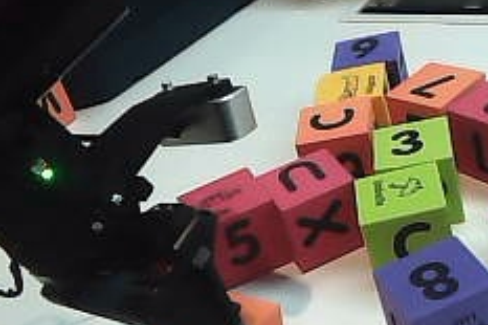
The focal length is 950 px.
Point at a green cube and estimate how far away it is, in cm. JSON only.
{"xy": [403, 202], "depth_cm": 55.3}
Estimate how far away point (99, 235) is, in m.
0.428
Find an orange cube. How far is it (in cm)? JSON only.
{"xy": [338, 126], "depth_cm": 63.9}
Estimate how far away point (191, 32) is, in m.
0.929
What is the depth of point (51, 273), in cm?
43.5
